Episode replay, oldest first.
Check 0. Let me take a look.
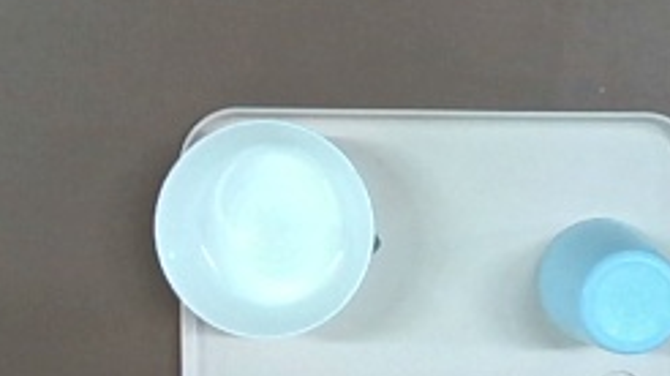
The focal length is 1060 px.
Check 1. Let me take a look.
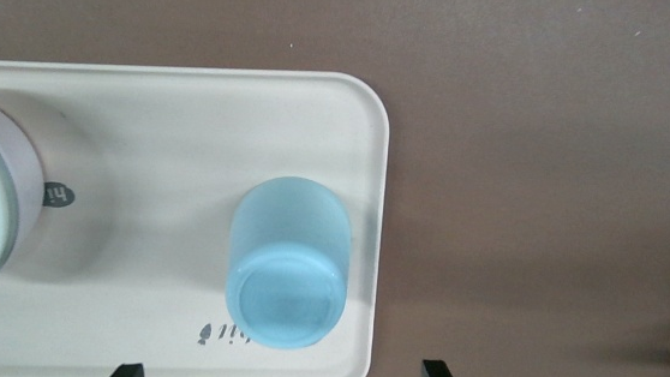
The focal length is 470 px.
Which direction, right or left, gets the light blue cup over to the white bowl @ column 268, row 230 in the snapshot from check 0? left
